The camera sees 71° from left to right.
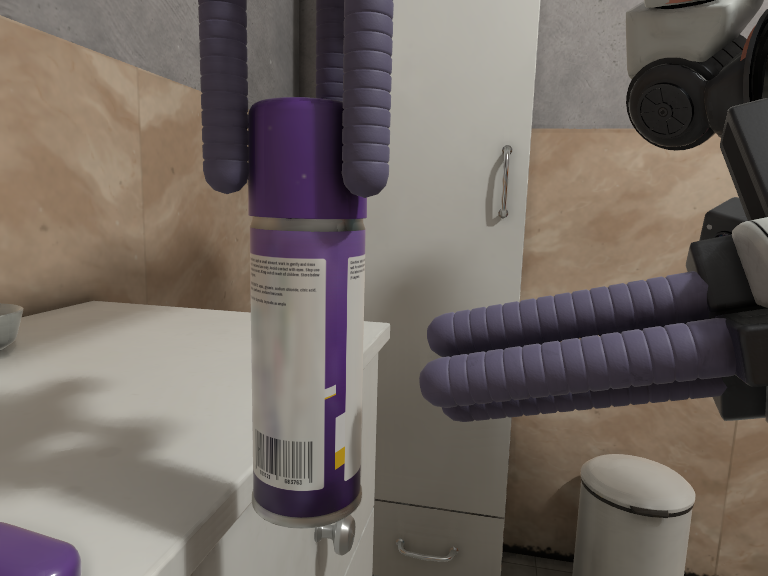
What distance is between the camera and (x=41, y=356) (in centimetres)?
50.4

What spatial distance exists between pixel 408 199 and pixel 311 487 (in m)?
0.987

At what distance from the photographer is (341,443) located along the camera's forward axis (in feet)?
0.707

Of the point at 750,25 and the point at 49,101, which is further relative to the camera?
the point at 750,25

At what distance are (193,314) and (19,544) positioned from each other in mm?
511

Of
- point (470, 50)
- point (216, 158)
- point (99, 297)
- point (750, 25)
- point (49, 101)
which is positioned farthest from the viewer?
point (750, 25)

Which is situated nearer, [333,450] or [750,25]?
[333,450]

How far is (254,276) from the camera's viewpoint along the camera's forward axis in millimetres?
208

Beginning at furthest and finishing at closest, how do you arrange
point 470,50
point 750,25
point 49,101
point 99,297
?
point 750,25 > point 470,50 > point 99,297 > point 49,101

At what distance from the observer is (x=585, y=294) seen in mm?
183

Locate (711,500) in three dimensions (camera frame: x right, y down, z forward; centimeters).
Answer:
(87.1, 56.5, 142.9)

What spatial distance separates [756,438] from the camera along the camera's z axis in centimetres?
138.2

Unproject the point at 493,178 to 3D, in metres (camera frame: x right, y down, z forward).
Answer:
(0.227, -0.227, 1.115)

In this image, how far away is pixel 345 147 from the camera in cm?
18.7

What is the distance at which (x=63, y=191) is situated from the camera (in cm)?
71.5

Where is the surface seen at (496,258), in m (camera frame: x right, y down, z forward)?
(0.238, -0.062, 1.138)

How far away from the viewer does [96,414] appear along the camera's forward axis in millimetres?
375

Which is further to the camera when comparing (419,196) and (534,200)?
(534,200)

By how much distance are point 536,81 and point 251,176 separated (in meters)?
1.338

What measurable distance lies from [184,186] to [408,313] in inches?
20.85

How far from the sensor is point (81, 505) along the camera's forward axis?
0.869 ft

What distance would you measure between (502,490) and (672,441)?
0.547 metres

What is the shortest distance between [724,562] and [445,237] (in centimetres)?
119.1
